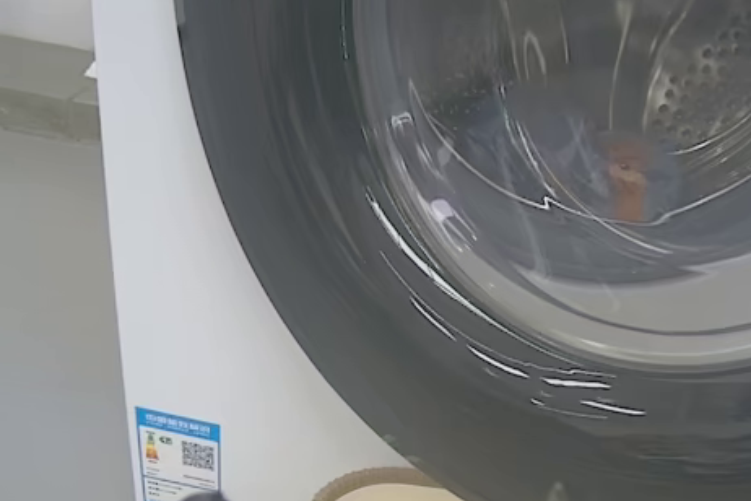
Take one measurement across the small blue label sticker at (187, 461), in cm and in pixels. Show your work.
Real size: about 6.3 cm
Endpoints: (138, 461), (220, 461)
Size in the image = 220 - 138 = 82 px
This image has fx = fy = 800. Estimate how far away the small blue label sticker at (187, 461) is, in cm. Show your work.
Distance = focal length * real size / size in the image = 800 * 6.3 / 82 = 61.5 cm
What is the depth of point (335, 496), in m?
0.528
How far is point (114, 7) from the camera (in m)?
0.418
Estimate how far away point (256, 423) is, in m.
0.562
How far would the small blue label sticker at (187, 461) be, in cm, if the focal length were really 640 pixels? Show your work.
Distance = focal length * real size / size in the image = 640 * 6.3 / 82 = 49.2 cm
